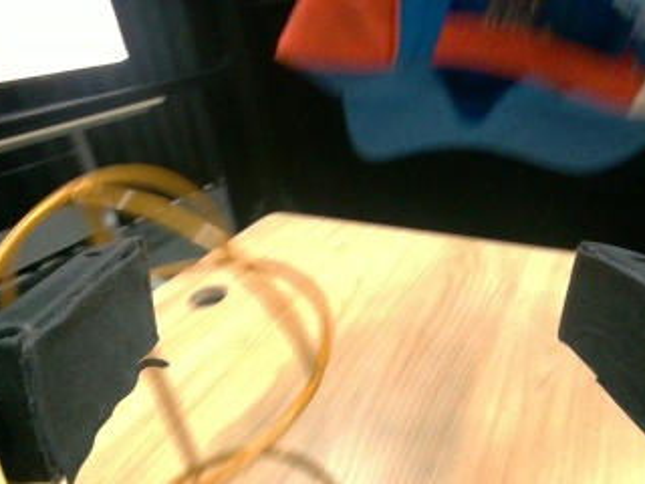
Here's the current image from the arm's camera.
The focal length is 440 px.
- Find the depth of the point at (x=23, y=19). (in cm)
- 143.6cm
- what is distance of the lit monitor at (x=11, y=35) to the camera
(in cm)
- 142.2cm
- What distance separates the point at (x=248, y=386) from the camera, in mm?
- 415mm
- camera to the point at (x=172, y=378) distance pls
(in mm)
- 437mm
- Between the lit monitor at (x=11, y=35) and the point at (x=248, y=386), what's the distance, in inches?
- 63.6in
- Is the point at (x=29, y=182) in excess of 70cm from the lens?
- Yes
